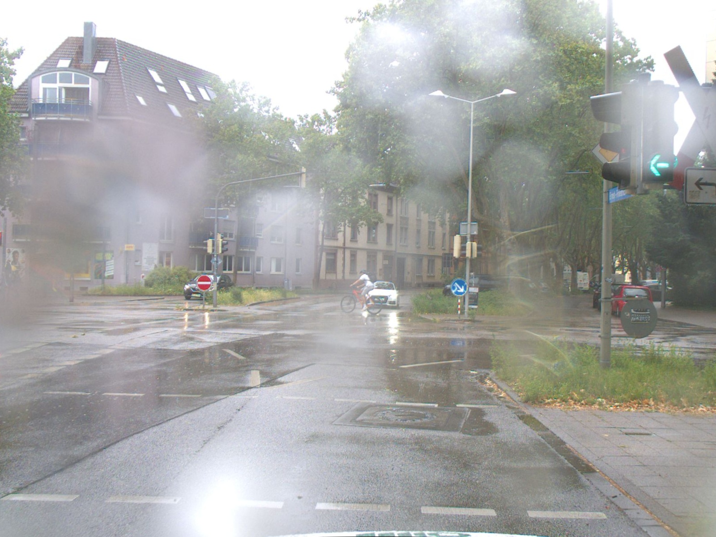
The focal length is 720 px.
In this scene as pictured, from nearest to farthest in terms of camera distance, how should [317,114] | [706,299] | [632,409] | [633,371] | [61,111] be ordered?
[632,409] < [633,371] < [706,299] < [61,111] < [317,114]

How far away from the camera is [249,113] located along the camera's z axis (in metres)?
53.1

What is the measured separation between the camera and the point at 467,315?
2910cm

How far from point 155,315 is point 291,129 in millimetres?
31858

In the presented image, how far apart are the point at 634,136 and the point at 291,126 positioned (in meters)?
52.6

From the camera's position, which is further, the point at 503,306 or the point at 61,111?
the point at 61,111

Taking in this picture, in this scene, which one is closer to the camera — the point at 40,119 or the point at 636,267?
the point at 636,267

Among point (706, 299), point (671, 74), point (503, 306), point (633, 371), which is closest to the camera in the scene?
point (671, 74)

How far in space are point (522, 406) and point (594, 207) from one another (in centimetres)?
266

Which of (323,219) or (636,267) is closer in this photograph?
(636,267)

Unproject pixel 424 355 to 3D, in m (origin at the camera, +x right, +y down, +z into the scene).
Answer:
(2.49, 3.12, 27.06)

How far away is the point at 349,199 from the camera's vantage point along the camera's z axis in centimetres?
6348

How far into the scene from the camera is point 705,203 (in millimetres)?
6426

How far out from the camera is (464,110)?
115 feet

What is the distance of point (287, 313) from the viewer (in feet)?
98.0

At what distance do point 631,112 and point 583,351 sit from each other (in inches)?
207

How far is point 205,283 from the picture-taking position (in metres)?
29.4

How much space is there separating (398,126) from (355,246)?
149 feet

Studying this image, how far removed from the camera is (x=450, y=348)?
27061 millimetres

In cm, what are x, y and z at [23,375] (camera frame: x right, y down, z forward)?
(-465, 142, 1018)

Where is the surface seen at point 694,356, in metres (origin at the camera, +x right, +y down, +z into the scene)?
(5.10, 1.27, 10.83)

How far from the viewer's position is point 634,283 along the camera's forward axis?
21.7ft

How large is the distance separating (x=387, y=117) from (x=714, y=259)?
19.7m
